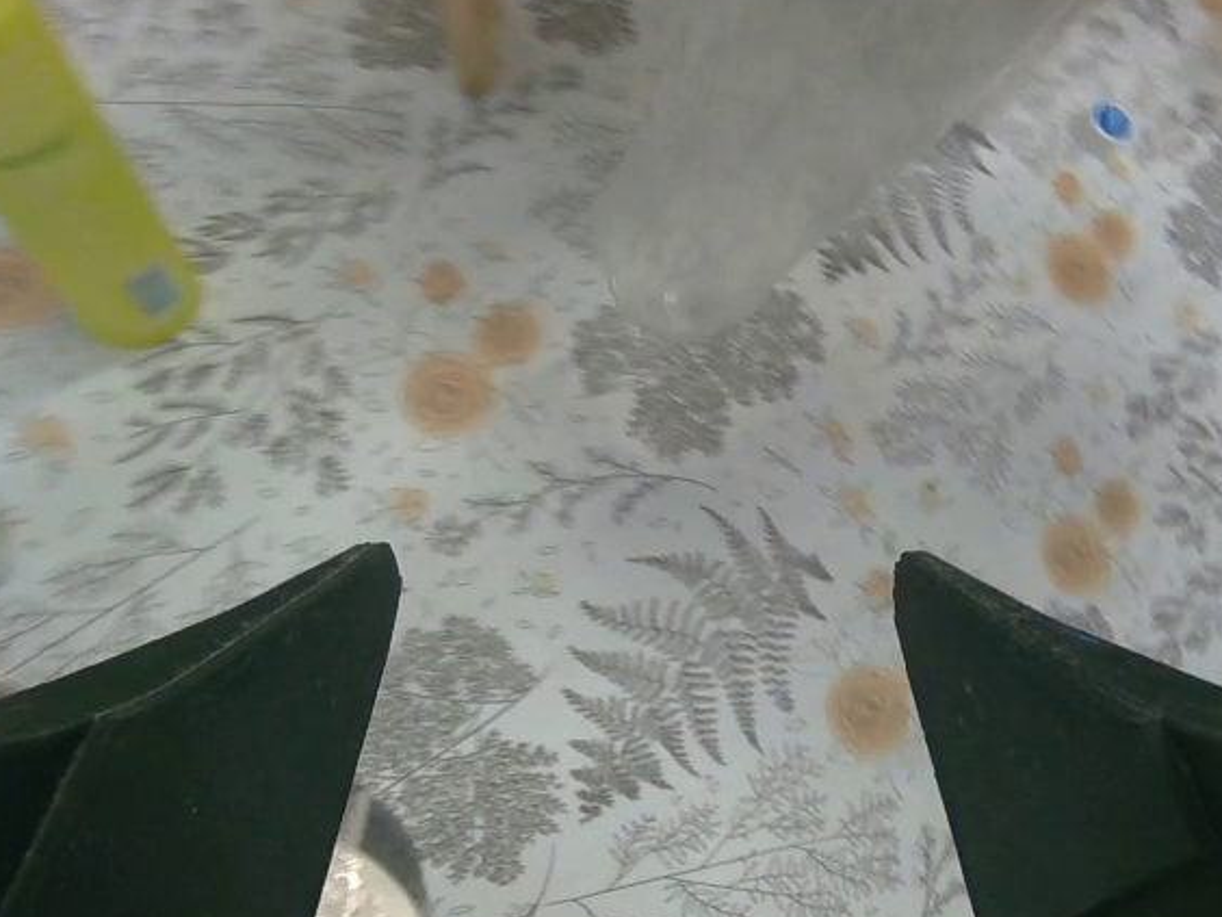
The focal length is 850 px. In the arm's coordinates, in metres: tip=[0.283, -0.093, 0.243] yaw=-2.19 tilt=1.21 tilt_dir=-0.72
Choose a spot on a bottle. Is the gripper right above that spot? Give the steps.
Bottle: pixel (53, 170)
Going straight down, the gripper lands at: (511, 670)
Gap right in the picture ~ -0.154 m
Gap up in the picture ~ 0.128 m
Picture right, in the arm's axes = (cos(yaw), sin(yaw)) = (cos(-2.19), sin(-2.19)) = (-0.580, -0.814)
Picture up, in the arm's axes = (-sin(yaw), cos(yaw)) = (0.814, -0.580)
Move = gap right * picture right + gap up * picture up = -0.154 * (-0.580, -0.814) + 0.128 * (0.814, -0.580) = (0.194, 0.051) m
Target = tip + move = (0.283, -0.093) + (0.194, 0.051) = (0.477, -0.042) m
Distance to move = sqrt(0.194**2 + 0.051**2) = 0.201 m
Lined up (within 0.02 m)? 0.201 >= 0.02, so no
